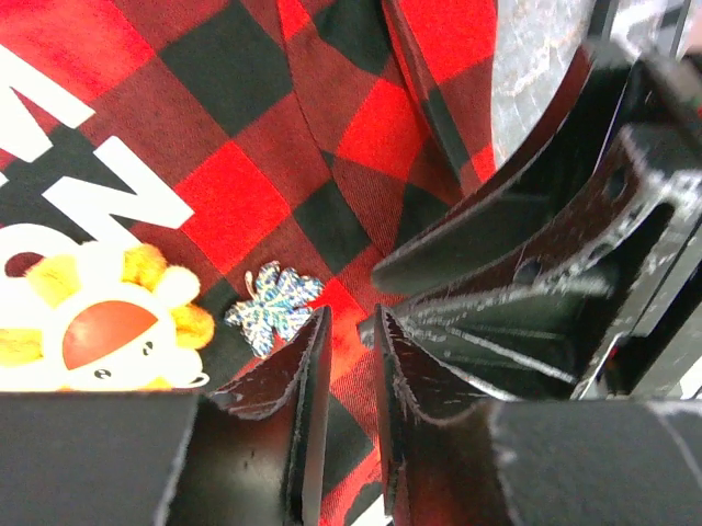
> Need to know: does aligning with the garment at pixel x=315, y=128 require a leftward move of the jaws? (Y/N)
Y
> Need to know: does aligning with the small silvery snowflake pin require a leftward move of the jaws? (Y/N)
Y
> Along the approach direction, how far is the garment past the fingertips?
7 cm
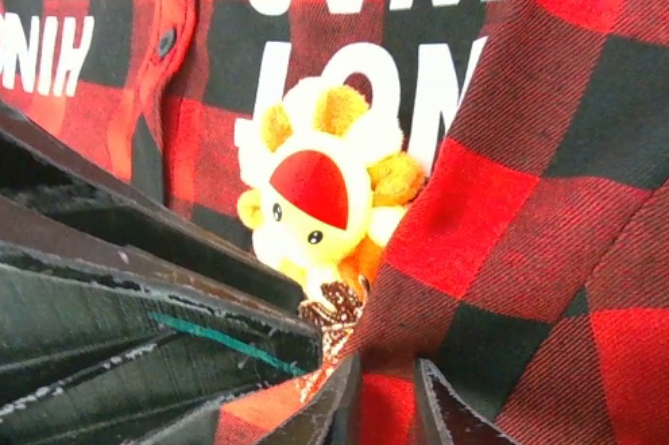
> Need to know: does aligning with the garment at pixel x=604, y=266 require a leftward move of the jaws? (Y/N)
N
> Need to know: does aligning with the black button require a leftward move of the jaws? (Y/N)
Y
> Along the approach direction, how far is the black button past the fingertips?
12 cm
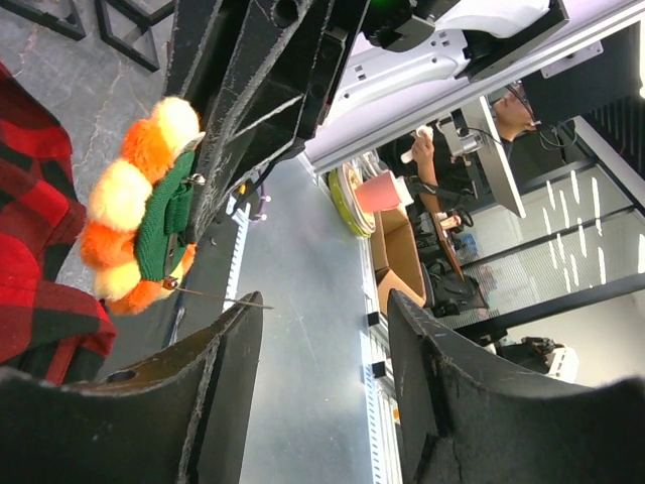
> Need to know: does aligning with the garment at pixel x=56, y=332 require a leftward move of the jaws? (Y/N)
Y
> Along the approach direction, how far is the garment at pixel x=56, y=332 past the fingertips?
2 cm
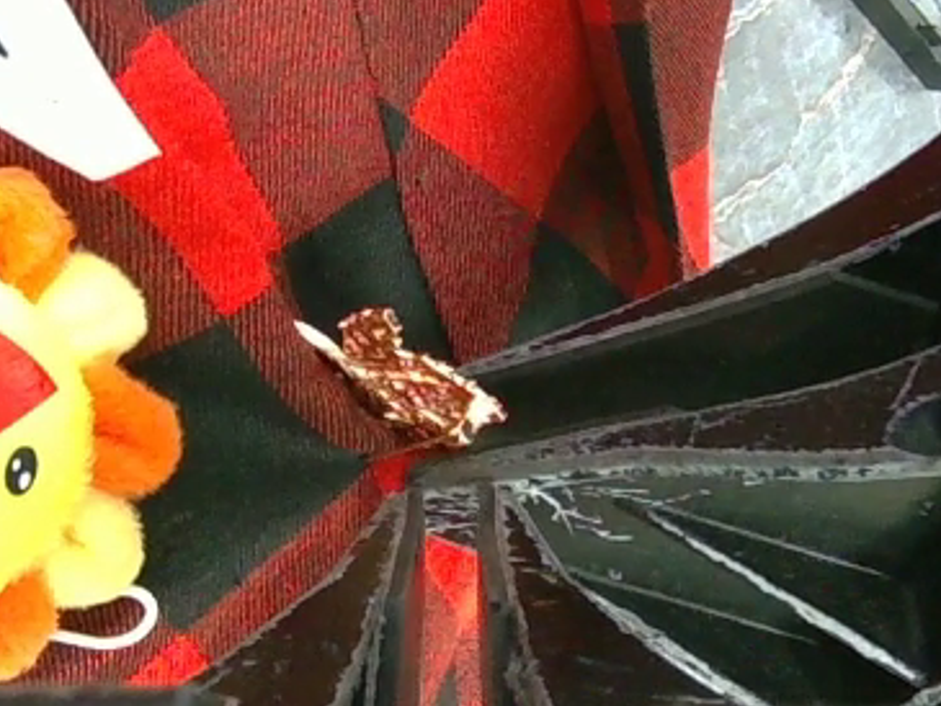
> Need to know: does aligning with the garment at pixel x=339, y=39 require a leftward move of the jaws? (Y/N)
Y
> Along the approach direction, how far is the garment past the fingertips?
6 cm
